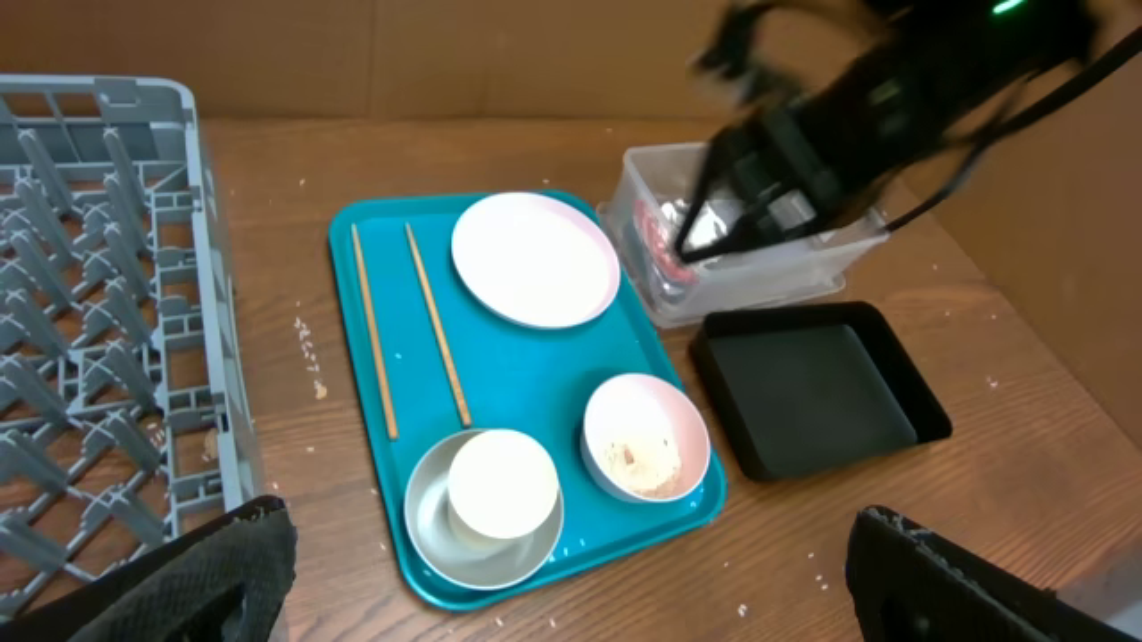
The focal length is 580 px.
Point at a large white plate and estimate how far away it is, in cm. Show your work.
Location: (532, 252)
Opposite edges: (457, 221), (612, 299)
Size in pixels = sqrt((612 - 457)**2 + (299 - 221)**2) = 174 px
Actual size ~ 18.5 cm
Distance from the camera = focal length * actual size / size in pixels = 580 * 18.5 / 174 = 61.7 cm
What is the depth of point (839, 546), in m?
0.559
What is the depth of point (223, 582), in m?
0.077
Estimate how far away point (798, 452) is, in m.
0.605
